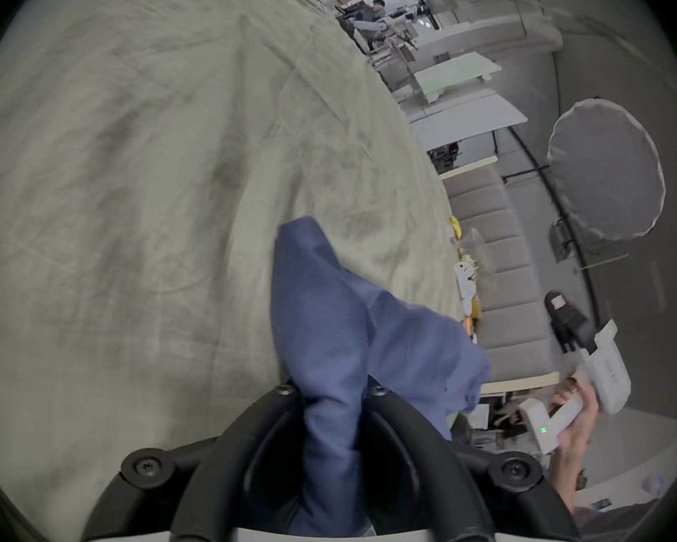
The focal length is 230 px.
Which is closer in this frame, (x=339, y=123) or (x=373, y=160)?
(x=339, y=123)

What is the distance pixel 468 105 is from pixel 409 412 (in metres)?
3.829

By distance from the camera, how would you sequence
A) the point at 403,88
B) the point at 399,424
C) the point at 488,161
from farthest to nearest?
1. the point at 403,88
2. the point at 488,161
3. the point at 399,424

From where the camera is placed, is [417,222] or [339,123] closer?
[339,123]

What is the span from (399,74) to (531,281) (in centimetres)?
497.4

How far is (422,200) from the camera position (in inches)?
19.13

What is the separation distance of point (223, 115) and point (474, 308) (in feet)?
3.005

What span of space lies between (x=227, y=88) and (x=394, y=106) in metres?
0.741

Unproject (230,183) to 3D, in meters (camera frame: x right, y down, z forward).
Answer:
(-0.049, -0.040, 0.094)

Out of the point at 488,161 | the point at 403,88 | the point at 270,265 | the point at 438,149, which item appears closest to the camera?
the point at 270,265

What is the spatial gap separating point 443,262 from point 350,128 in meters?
0.421

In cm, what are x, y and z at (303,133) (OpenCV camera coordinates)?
(-2.5, -10.1, 15.0)

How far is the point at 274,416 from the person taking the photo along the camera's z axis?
68 mm

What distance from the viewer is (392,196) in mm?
291

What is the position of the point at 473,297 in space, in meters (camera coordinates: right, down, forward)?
(0.500, 0.096, 0.769)

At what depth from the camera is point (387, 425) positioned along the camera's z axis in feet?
0.216

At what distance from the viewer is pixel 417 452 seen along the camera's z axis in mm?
52

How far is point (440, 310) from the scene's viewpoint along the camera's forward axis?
39.1cm

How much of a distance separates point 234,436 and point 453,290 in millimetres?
662

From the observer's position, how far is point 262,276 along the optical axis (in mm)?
101

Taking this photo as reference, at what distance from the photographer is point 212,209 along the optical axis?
85 millimetres

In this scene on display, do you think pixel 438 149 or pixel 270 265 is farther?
pixel 438 149

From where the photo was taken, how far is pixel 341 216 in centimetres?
16.9
